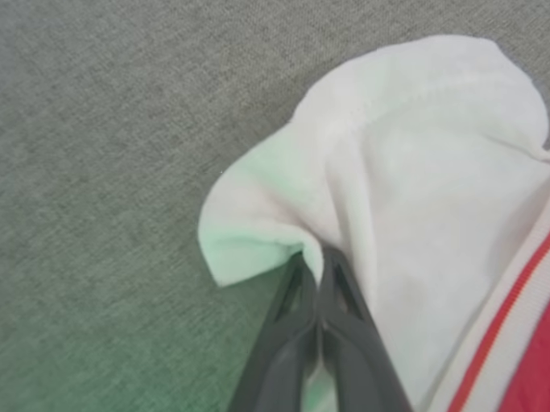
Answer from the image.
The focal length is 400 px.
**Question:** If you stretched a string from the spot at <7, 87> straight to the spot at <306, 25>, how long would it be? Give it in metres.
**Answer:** Approximately 0.089 m

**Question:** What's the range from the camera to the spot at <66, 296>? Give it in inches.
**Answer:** Approximately 4.5 in

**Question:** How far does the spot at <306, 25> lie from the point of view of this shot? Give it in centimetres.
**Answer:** Approximately 12.1 cm

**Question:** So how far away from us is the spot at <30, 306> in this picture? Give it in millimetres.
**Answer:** Approximately 113 mm

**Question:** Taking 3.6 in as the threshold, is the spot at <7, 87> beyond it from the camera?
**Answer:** Yes

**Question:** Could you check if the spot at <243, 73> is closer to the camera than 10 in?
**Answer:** Yes

